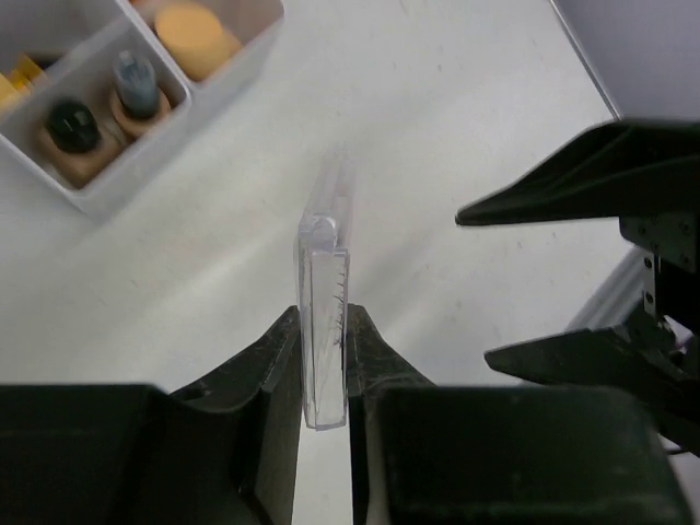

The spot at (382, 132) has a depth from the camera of 40.7 cm.
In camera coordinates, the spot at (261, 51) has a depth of 32.3 cm.
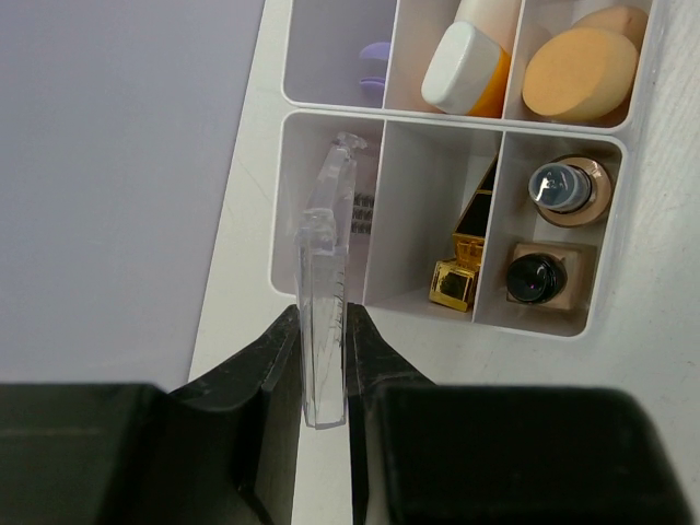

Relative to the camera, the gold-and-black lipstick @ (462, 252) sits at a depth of 23.6 cm.
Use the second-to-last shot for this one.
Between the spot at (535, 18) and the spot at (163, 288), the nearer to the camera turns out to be the spot at (163, 288).
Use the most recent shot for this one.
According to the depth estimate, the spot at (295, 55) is 21.3 cm from the camera.
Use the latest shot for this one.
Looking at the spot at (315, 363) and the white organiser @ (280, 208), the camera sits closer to the spot at (315, 363).
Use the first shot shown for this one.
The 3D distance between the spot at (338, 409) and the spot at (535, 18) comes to 55.2 cm.
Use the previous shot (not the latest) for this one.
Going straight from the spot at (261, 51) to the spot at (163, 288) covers 19.4 cm.
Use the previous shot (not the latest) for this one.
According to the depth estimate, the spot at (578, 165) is 18.8 cm from the camera.
